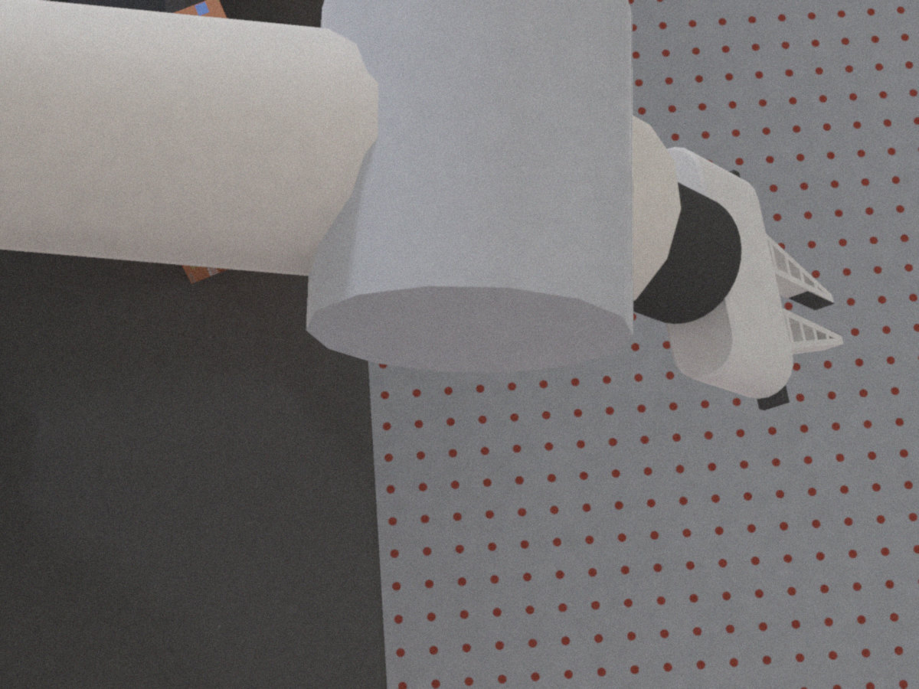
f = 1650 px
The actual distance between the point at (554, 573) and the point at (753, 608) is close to 22 centimetres.
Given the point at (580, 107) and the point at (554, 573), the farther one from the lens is the point at (554, 573).
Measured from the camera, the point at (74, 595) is 93 centimetres away.
